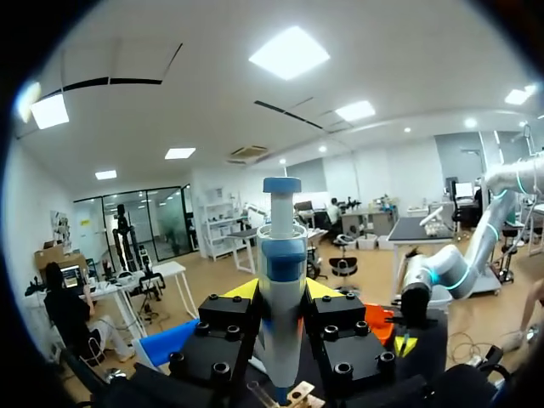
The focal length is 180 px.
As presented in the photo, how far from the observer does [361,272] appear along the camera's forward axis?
8.333ft

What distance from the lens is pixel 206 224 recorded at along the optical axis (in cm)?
439.9

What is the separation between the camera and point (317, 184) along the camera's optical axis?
5932 mm

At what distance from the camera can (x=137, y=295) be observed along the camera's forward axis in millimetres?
2113

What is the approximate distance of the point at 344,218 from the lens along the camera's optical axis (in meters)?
3.866

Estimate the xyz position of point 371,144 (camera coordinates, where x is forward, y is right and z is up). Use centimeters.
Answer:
(437.1, 252.9, 194.1)

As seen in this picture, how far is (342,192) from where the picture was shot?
5.376 metres

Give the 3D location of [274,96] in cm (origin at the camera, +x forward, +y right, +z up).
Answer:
(201.6, -9.1, 153.2)

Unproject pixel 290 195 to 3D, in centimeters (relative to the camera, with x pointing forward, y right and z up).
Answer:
(8.5, 0.4, 0.8)

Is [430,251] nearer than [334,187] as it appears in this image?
Yes

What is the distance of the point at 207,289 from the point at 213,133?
267.2cm

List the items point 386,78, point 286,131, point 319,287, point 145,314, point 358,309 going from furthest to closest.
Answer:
point 286,131, point 145,314, point 386,78, point 319,287, point 358,309

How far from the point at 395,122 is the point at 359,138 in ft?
3.739

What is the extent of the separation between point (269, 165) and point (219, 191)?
1.966 m

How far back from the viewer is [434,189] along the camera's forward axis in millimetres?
3480

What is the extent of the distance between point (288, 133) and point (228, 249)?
3295 mm

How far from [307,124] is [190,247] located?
16.477 feet

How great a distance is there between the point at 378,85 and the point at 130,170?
5199 mm

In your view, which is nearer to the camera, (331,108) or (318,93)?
(318,93)

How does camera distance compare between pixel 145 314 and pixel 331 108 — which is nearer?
pixel 145 314

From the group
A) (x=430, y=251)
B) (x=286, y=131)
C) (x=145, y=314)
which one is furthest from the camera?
(x=286, y=131)

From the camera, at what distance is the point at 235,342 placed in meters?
0.058

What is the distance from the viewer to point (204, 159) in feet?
13.272
